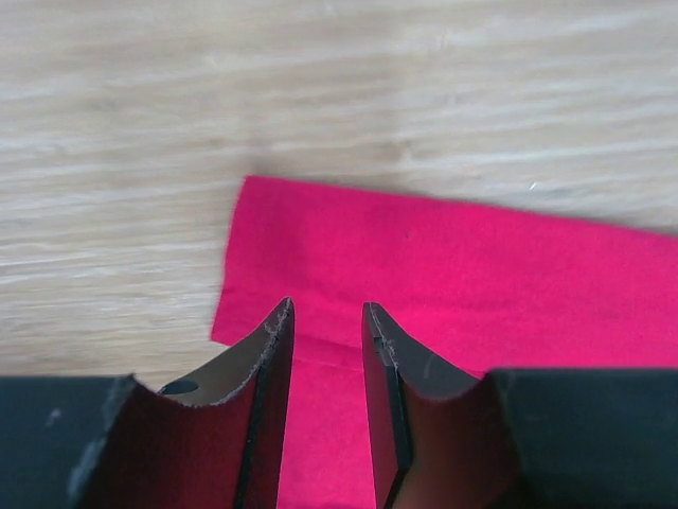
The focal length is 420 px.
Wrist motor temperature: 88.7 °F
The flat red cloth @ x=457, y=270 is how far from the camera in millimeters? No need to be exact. 236 millimetres
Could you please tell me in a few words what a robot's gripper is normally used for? Grasping and holding objects
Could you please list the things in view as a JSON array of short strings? ["bright pinkish-red cloth", "pale wood-grain surface", "two dark gripper fingers"]
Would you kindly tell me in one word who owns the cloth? Unknown
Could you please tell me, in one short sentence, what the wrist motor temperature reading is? The wrist motor temperature is 88.7 °F.
